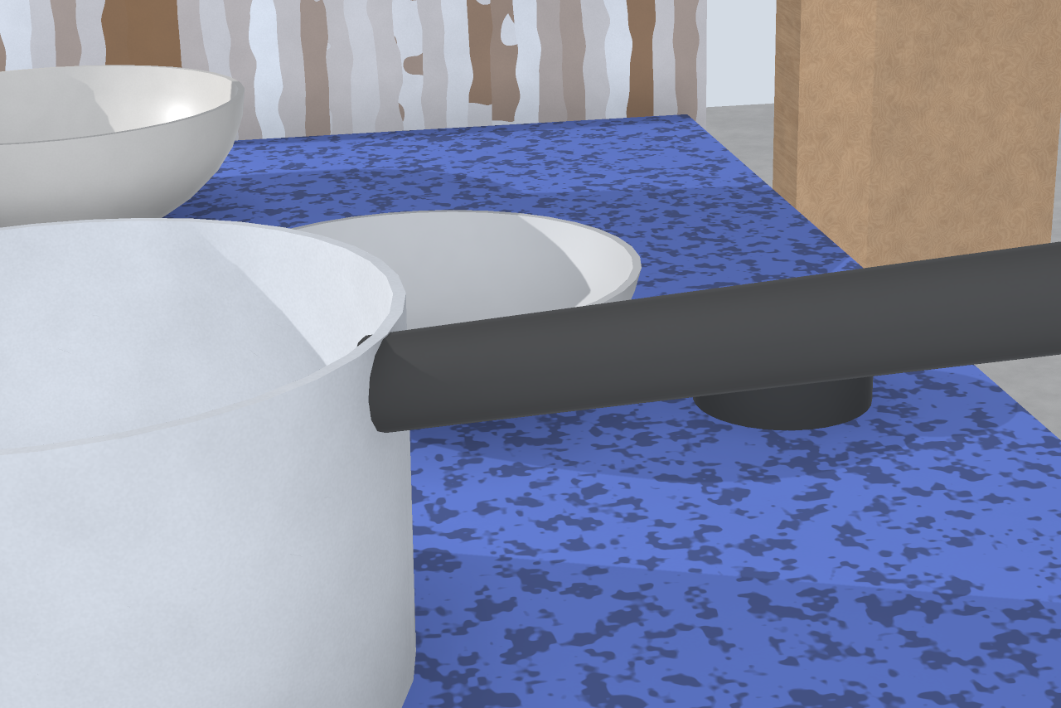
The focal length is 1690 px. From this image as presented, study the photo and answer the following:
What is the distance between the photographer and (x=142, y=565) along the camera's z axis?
0.327m

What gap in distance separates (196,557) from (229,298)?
146 mm

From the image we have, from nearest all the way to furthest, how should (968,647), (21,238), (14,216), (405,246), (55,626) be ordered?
(55,626) → (968,647) → (21,238) → (405,246) → (14,216)

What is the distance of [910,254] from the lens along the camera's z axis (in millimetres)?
2889

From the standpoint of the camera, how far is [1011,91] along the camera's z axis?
2818 mm

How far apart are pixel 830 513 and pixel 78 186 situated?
15.46 inches

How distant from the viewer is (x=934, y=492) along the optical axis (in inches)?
20.03

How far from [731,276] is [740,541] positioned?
256 mm

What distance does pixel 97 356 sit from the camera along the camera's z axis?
0.477 m

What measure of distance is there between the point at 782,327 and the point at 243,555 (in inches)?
4.61

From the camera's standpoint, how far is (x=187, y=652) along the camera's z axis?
1.109 feet

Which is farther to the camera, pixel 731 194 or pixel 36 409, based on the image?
pixel 731 194

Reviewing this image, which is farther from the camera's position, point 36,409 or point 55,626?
point 36,409

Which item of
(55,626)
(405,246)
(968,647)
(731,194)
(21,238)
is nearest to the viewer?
(55,626)

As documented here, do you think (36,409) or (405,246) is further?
(405,246)

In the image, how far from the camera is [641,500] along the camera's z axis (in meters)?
0.510

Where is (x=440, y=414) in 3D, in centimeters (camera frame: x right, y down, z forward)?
(-1.9, 1.3, 36.1)

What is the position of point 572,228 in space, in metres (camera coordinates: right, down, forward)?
(0.016, -0.048, 0.648)

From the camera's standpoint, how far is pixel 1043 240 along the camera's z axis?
9.566ft

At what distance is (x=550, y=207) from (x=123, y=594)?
53.1 centimetres

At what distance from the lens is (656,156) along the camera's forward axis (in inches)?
36.82

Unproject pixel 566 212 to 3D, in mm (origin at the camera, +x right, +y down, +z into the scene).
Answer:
(18, -69, 827)

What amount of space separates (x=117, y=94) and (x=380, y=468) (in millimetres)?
581
